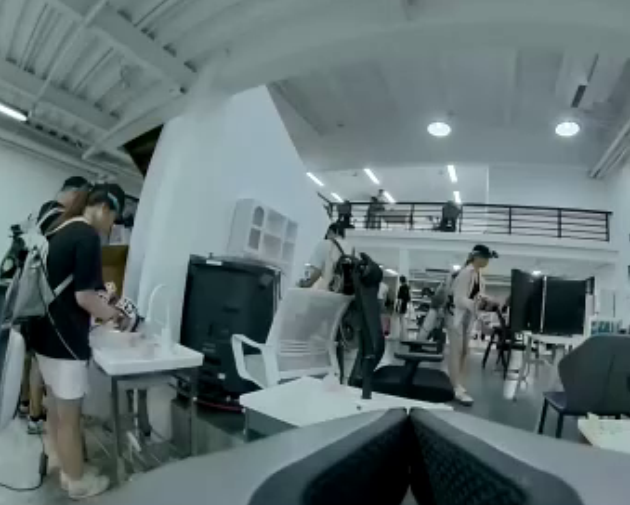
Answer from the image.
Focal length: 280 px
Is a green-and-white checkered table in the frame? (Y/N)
N.
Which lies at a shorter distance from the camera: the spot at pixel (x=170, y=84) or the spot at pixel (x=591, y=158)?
spot at pixel (x=170, y=84)
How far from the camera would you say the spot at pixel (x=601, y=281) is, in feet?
13.1
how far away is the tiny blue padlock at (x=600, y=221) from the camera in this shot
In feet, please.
Tiny blue padlock not visible.
